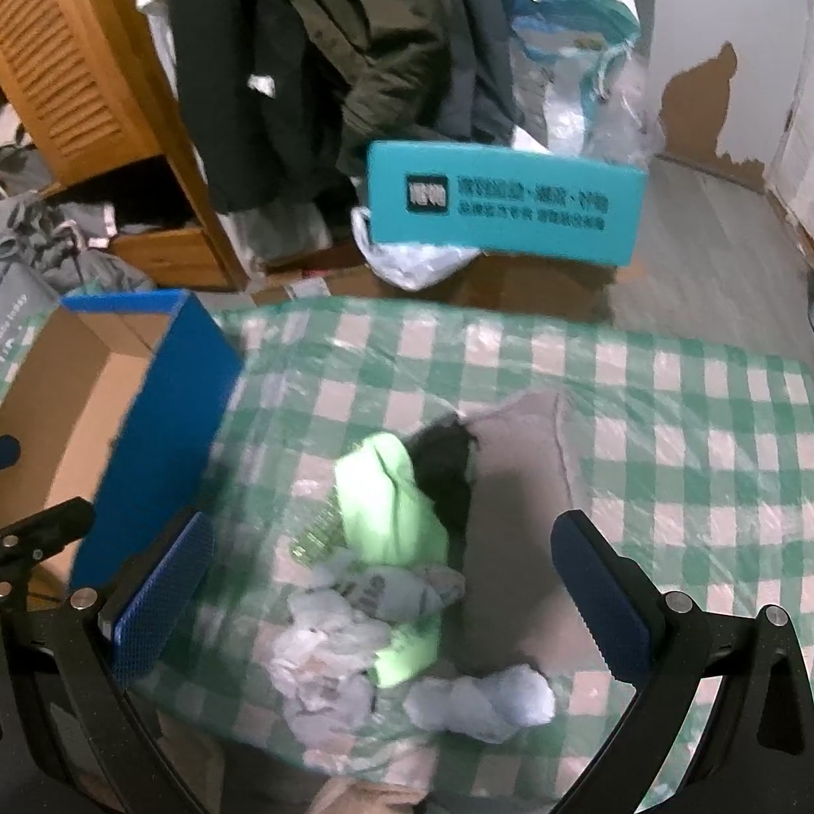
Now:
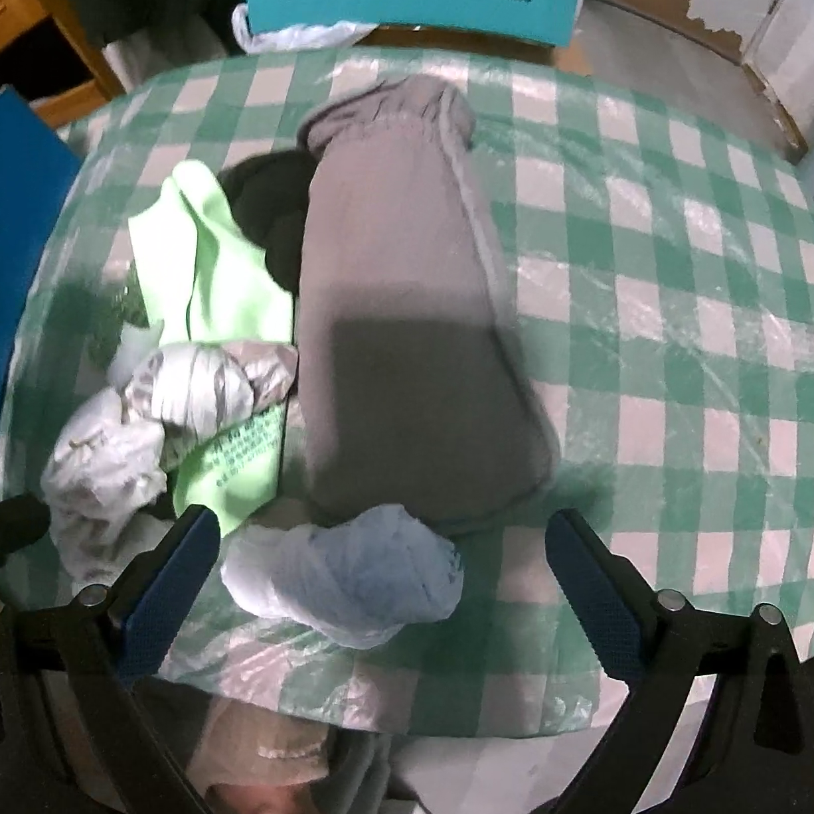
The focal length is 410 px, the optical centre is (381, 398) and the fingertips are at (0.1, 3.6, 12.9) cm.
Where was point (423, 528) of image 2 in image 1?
[540, 676]
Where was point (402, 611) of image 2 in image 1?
[529, 718]
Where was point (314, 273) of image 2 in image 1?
[477, 529]
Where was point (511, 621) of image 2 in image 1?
[579, 725]
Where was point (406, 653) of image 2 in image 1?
[514, 747]
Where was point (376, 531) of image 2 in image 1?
[517, 679]
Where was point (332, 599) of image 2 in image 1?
[489, 716]
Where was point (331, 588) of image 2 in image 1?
[489, 710]
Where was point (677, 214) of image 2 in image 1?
[703, 446]
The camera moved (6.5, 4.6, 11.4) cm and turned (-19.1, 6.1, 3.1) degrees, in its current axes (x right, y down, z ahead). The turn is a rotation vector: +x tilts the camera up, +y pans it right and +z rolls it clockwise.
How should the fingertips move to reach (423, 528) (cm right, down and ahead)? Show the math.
Match in image 1: (540, 676)
Lens distortion: too large to triangulate
Estimated depth ≈ 12.8 cm
Right of the camera ≈ 1.4 cm
Down from the camera ≈ 4.2 cm
Offset = (right, down, depth) - fingertips = (1.4, 4.2, 12.8) - (0.1, 3.6, 12.9) = (1.3, 0.6, -0.1) cm
Between the fingers? yes
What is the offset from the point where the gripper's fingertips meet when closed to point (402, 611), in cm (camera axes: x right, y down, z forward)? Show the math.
Match in image 1: (529, 718)
Lens distortion: too large to triangulate
Estimated depth ≈ 11.9 cm
Right of the camera ≈ 0.7 cm
Down from the camera ≈ 6.8 cm
Offset = (right, down, depth) - fingertips = (0.7, 6.8, 11.9) - (0.1, 3.6, 12.9) = (0.6, 3.2, -1.0) cm
Between the fingers? no
